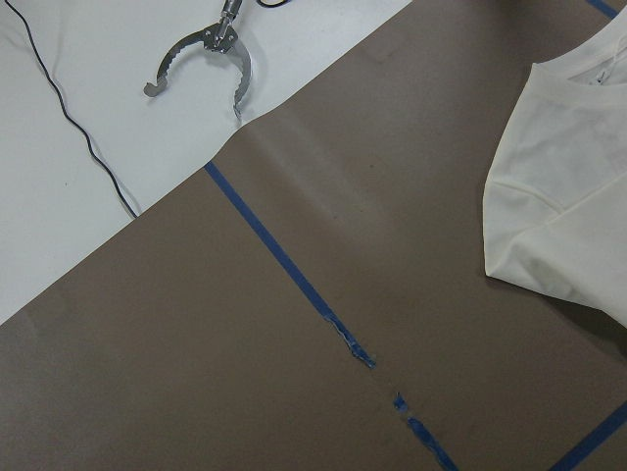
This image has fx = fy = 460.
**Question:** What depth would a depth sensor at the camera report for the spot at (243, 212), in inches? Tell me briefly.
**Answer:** 17 inches from the camera.

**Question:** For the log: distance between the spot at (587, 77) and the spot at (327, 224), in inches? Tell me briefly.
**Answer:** Around 11 inches, point to point.

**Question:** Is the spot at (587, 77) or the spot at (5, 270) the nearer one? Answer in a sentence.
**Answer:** That would be the spot at (587, 77).

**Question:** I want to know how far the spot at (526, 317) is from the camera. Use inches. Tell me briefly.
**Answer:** Approximately 15 inches.

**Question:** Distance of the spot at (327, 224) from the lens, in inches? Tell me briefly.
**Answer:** 17 inches or so.

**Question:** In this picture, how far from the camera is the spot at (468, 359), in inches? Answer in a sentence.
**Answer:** It's roughly 15 inches from the lens.

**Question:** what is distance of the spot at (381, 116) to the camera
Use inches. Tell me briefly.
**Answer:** 18 inches or so.

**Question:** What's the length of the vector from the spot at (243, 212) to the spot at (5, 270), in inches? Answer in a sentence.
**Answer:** I get 14 inches.

